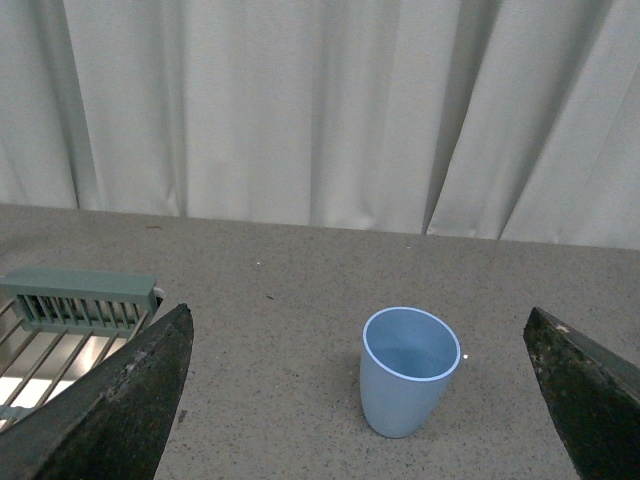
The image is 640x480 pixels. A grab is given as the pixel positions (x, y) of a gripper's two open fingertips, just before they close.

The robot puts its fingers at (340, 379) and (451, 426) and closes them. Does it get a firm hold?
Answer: No

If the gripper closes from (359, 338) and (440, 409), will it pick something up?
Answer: Yes

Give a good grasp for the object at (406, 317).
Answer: [[354, 345], [459, 381]]

